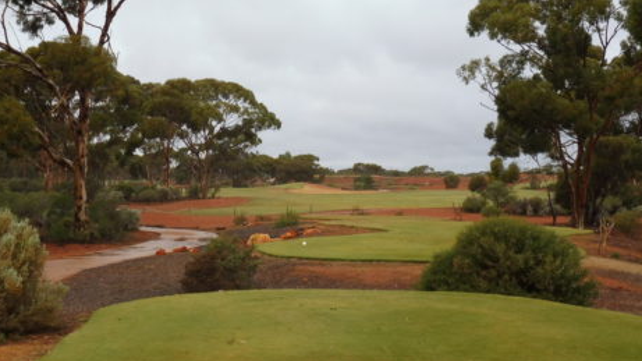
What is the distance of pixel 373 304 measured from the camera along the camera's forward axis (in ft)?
34.1

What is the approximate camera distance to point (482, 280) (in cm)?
1234

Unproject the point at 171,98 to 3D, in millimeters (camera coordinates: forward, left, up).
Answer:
(63055, 13678, 7541)

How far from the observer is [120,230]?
33877 millimetres

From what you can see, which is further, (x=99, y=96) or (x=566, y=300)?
(x=99, y=96)

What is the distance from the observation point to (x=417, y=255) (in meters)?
20.2

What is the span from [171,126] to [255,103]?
1005 centimetres

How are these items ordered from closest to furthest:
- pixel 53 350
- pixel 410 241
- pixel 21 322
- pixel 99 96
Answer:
pixel 53 350 < pixel 21 322 < pixel 410 241 < pixel 99 96

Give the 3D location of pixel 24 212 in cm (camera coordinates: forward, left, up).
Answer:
(3366, 1450, -157)

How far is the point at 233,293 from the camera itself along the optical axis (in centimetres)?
1217

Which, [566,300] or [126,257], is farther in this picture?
[126,257]

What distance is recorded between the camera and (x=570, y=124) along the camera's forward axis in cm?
3587

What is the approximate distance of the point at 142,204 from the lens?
65726 millimetres

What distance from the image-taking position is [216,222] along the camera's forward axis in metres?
46.2

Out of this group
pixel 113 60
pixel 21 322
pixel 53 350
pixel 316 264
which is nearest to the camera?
pixel 53 350

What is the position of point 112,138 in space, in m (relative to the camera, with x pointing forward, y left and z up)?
(54.49, 16.55, 3.31)

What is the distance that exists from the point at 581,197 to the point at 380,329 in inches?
1239

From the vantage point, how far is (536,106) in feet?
114

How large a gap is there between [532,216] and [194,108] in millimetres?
30887

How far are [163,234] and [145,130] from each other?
8.14 m

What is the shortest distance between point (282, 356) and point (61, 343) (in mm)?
2968

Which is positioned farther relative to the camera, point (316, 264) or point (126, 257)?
point (126, 257)

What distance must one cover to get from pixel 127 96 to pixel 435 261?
43064 millimetres
